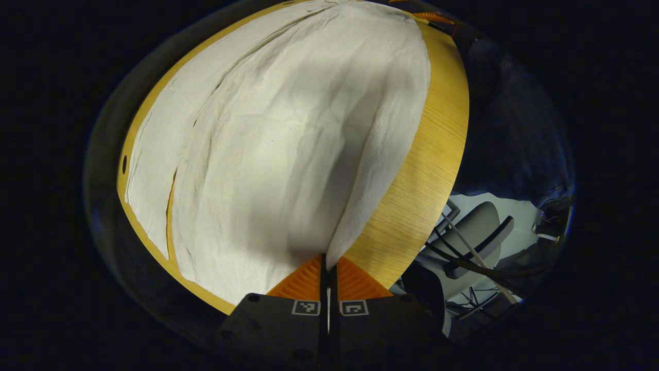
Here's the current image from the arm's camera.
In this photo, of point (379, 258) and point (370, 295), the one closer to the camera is point (370, 295).
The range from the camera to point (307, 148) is 12.6cm.
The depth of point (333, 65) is 11.9cm.
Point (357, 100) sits 12.1cm from the camera.
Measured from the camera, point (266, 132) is 12.6cm away.
